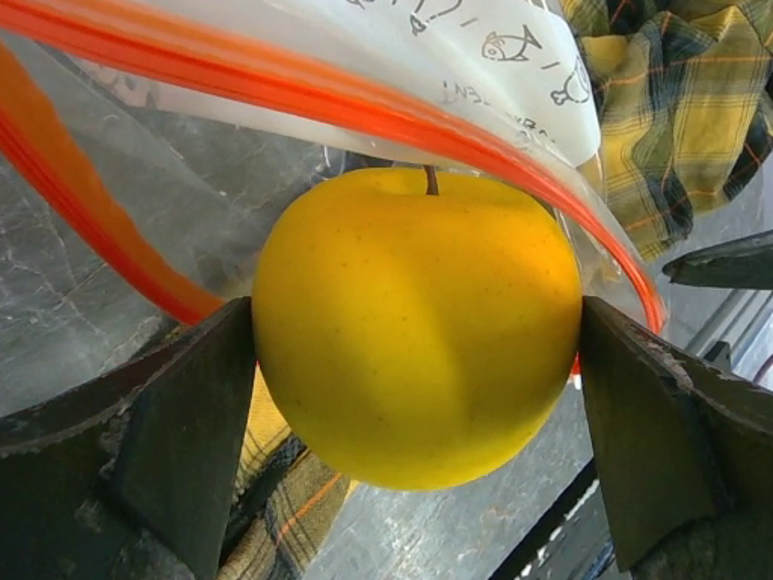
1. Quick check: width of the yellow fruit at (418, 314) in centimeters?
7.0 cm
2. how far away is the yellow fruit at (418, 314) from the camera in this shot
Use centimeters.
11.1 cm
